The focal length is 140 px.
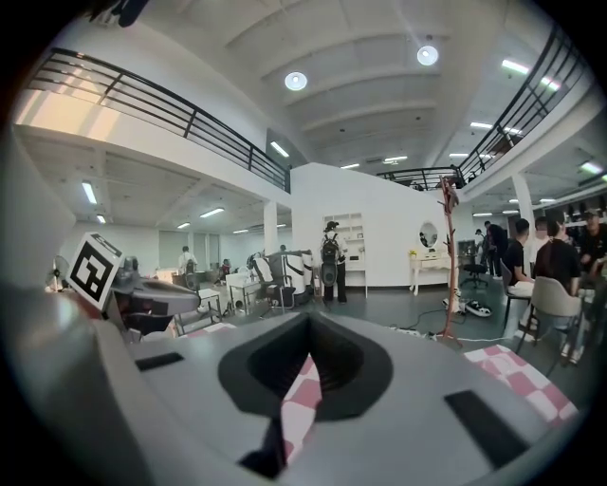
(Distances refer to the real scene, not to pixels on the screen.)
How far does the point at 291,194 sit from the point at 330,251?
8.107 ft

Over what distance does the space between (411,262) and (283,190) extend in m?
3.996

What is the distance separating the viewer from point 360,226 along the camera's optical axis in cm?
334.0

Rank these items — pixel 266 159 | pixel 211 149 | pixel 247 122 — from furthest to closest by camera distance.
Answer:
pixel 266 159 > pixel 247 122 > pixel 211 149

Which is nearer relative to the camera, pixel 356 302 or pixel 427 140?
pixel 356 302

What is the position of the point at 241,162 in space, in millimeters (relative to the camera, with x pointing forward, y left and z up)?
(2777, 1530, 1788)

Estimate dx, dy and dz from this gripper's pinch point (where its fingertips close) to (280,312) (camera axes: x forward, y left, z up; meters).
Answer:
(2.215, 0.510, -1.163)

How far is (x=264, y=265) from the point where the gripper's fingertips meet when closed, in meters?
2.352

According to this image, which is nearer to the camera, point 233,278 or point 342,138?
point 233,278

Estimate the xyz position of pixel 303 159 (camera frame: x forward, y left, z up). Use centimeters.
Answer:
(563.8, 25.8, 355.5)

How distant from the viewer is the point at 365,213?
10.927 feet

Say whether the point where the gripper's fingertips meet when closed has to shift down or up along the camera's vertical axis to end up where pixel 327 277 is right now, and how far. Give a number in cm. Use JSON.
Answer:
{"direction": "down", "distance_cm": 59.6}

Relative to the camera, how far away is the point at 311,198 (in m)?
3.900

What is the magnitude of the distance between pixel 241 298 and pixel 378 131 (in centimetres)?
735.5

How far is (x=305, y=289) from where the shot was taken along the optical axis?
9.572 ft

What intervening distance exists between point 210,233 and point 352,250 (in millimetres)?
5111

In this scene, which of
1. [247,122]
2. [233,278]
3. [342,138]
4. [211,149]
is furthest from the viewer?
[342,138]

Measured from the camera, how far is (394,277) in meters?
3.060

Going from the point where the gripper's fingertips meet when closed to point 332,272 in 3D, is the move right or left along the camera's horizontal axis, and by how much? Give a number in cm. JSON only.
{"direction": "right", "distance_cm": 42.4}

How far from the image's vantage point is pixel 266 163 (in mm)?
3442

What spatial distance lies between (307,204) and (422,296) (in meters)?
3.542

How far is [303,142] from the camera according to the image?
16.838 ft

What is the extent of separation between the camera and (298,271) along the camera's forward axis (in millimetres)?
2745

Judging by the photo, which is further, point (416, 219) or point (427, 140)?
point (427, 140)

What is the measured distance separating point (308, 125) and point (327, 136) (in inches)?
38.99

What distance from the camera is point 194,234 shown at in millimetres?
4609

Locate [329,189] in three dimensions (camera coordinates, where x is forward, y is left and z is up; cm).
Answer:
(370.3, -52.7, 144.1)
